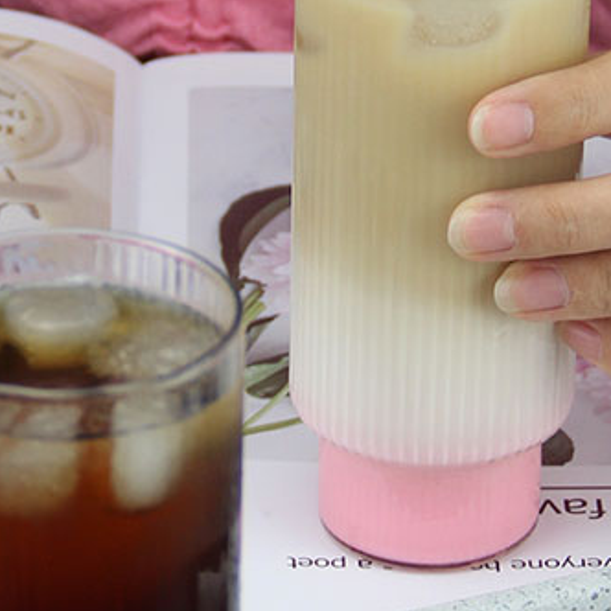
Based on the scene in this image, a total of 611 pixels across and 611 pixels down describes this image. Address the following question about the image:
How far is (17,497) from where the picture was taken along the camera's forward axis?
474mm

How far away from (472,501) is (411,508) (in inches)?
0.9

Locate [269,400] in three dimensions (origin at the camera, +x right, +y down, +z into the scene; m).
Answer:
(-0.01, 0.04, 0.91)

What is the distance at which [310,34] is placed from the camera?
742 mm

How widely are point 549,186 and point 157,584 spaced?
11.5 inches

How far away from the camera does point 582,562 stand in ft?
2.66

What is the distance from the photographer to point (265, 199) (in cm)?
101

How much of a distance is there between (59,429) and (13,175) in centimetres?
56

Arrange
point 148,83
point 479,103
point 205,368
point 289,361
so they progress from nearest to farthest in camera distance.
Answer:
point 205,368, point 479,103, point 289,361, point 148,83

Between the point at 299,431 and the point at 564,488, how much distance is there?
111 mm

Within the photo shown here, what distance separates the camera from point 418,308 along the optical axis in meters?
0.75

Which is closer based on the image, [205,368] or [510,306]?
[205,368]

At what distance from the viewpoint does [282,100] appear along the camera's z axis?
1089mm

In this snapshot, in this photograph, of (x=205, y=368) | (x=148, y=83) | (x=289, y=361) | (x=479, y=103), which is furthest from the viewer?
(x=148, y=83)

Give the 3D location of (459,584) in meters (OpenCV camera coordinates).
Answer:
(0.06, 0.10, 0.80)

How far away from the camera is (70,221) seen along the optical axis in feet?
3.19

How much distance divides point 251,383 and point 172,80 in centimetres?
25

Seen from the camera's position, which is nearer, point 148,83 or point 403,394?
point 403,394

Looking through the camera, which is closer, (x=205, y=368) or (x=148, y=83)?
(x=205, y=368)

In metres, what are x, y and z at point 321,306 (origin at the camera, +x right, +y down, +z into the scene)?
(0.01, 0.00, 0.78)

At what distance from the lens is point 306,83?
29.5 inches

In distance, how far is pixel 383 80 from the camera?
0.72 meters

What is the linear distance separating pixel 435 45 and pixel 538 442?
165mm
